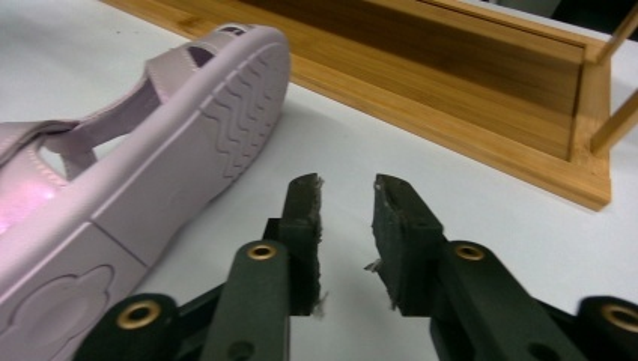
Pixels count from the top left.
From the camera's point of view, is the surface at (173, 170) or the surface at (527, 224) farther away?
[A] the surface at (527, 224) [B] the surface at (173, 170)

A

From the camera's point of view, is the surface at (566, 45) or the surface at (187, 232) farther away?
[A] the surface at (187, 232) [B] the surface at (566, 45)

B

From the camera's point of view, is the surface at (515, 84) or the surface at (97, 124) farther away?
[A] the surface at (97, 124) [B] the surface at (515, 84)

B

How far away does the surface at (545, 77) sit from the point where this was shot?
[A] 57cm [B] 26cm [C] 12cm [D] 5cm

B

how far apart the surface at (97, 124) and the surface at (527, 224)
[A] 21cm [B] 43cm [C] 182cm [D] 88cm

A

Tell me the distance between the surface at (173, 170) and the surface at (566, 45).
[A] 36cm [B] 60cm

A

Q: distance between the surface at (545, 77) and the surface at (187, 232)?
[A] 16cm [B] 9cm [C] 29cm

C

